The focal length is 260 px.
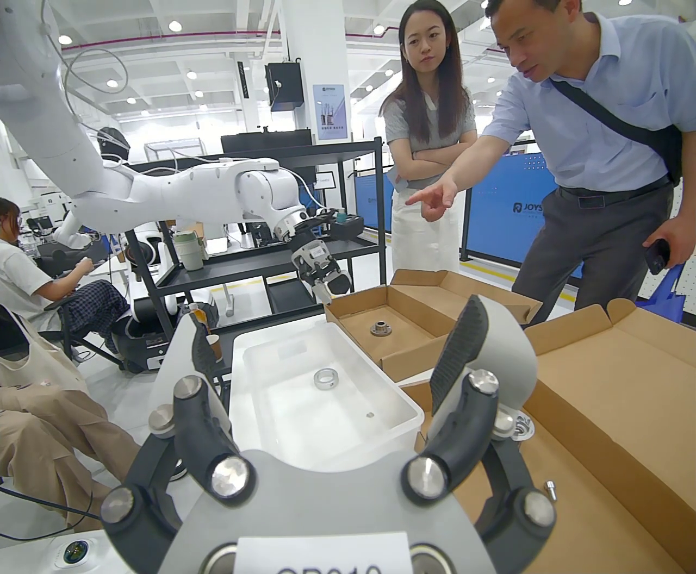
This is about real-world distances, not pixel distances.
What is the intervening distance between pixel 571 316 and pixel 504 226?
2.450 m

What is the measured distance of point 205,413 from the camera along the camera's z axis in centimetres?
7.4

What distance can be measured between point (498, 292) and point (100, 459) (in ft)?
4.170

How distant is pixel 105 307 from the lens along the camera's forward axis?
1338mm

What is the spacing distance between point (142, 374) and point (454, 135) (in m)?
1.997

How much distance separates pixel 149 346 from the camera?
4.562 feet

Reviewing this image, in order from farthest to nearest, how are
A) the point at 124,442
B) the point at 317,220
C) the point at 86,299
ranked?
the point at 86,299
the point at 124,442
the point at 317,220

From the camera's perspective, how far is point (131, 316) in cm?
140.1

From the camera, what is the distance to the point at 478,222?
273.4 cm

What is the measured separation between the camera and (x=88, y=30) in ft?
8.201

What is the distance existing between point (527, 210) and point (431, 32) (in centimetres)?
196.2

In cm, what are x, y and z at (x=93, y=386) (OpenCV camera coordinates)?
(-137.8, 55.2, 142.8)

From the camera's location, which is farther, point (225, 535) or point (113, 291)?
point (113, 291)

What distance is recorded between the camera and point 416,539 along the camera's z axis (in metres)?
0.048

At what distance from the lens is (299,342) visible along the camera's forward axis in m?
0.542

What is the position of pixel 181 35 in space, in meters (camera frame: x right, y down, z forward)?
(-1.928, -3.168, 2.937)

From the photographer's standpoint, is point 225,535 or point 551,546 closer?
point 225,535

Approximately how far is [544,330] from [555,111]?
58.3cm

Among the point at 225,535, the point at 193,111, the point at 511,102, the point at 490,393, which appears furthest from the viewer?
the point at 193,111

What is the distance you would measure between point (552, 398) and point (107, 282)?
193.6 cm

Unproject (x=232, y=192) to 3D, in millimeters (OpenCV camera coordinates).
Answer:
(-192, -175, 473)

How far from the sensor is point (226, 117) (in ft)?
15.856

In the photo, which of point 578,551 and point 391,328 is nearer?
point 578,551
